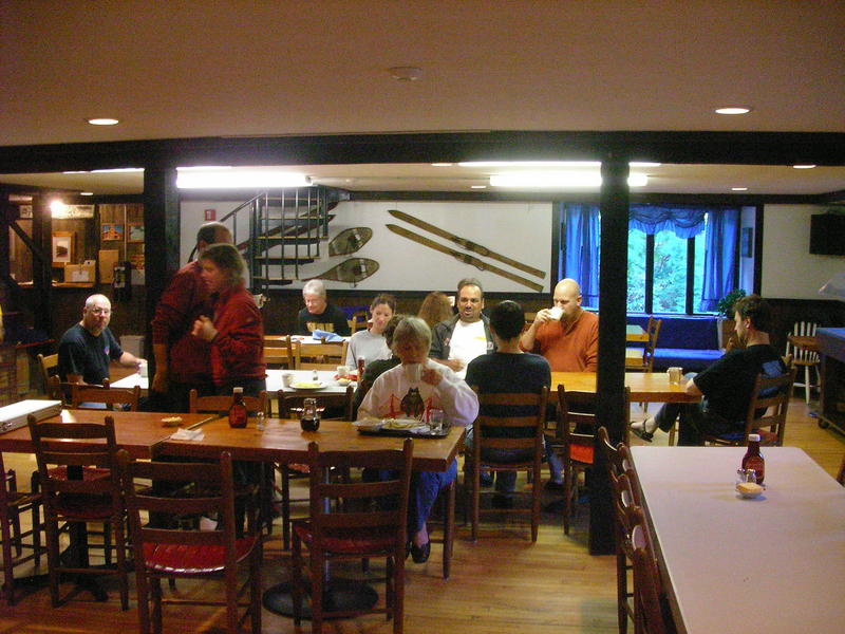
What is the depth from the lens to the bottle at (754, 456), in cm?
358.1
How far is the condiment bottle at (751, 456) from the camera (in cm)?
358.1
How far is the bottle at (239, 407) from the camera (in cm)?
451.1
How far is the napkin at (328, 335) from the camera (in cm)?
855.0
